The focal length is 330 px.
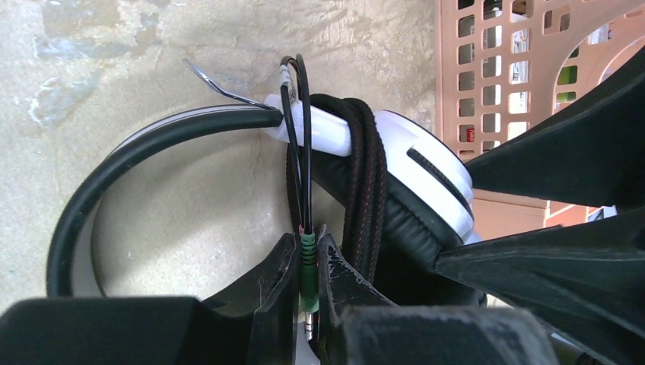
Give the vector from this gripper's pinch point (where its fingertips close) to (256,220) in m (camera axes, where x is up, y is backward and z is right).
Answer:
(0.004, -0.049, -0.035)

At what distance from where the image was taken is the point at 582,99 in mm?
149

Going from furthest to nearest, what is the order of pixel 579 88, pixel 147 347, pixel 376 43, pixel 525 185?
pixel 579 88 → pixel 376 43 → pixel 525 185 → pixel 147 347

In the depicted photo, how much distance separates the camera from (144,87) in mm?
156

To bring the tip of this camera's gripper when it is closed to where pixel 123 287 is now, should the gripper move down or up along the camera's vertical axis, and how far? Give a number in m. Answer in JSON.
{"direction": "down", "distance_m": 0.026}

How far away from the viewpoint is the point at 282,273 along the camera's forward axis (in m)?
0.09

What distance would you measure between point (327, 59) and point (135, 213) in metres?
0.15

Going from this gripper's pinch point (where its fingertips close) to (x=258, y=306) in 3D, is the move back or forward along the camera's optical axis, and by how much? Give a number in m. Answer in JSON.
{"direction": "back", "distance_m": 0.079}

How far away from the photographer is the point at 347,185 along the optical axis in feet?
0.48

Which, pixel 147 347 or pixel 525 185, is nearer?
pixel 147 347

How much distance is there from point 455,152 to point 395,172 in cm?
15.8

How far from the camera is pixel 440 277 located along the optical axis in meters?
0.17

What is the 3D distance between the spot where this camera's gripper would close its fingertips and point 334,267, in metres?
0.05

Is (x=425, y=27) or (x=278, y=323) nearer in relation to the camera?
(x=278, y=323)

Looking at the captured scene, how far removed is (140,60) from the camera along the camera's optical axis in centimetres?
15.4

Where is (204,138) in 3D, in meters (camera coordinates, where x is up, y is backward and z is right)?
(0.026, -0.175, -0.066)

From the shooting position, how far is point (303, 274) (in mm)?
124

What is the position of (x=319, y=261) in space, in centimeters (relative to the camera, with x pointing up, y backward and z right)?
(-2.6, -11.4, -0.3)

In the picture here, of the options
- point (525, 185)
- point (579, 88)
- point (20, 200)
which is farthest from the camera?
point (579, 88)

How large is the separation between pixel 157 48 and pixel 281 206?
0.355 ft

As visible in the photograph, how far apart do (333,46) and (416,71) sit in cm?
8.3

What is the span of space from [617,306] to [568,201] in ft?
0.24

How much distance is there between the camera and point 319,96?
157 mm

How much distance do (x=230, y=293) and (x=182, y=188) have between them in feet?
0.36

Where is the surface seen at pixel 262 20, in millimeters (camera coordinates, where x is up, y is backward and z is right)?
(95, -186, -37)

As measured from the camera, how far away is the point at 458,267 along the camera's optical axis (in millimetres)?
143

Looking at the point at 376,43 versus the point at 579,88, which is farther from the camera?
the point at 579,88
